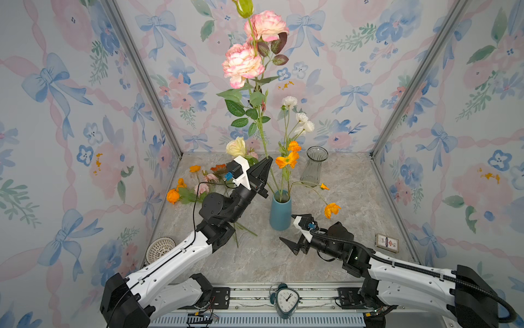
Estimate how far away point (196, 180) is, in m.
1.11
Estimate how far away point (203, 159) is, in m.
1.21
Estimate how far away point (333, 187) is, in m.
1.08
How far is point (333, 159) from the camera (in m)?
1.21
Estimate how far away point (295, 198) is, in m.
1.04
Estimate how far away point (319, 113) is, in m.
1.06
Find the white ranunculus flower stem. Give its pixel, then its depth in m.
(301, 124), 0.769 m
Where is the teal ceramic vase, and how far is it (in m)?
(281, 204), 0.774 m
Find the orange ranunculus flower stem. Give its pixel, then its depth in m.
(173, 195), 0.996 m
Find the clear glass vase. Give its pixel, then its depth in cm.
(310, 175), 111.4 cm
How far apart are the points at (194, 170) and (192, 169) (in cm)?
1.3
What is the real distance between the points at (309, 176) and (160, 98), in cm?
85.3
